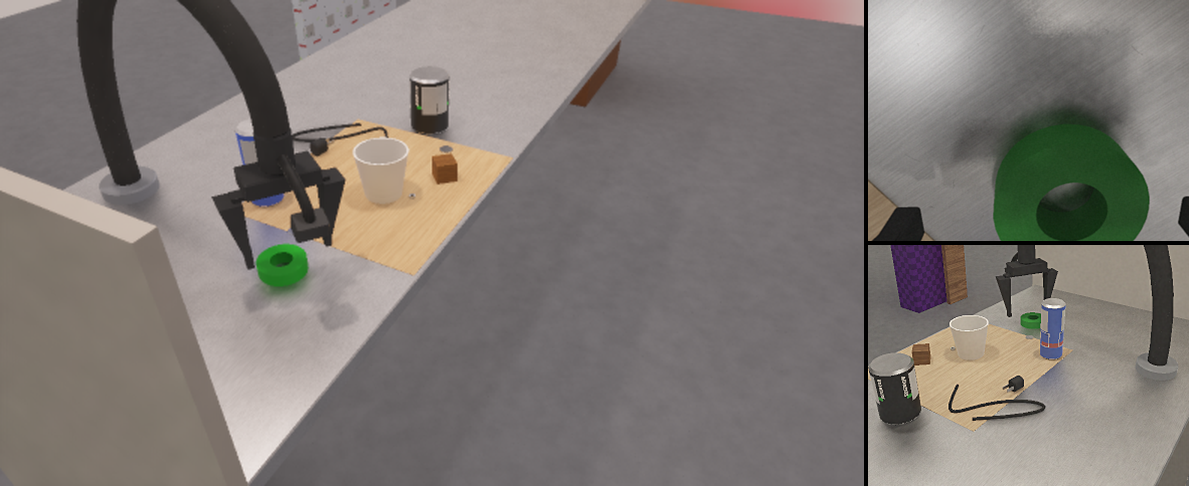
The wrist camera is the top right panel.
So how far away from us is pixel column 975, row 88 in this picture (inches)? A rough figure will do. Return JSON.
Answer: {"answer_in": 5}
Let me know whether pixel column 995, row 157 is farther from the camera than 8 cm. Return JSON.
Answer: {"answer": true}
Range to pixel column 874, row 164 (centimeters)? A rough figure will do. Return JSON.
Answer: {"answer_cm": 13}
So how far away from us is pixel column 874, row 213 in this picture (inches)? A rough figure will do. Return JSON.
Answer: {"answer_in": 5}
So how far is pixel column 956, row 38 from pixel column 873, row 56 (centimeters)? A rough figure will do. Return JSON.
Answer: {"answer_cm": 4}
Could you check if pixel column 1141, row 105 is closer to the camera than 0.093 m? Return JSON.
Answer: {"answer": false}
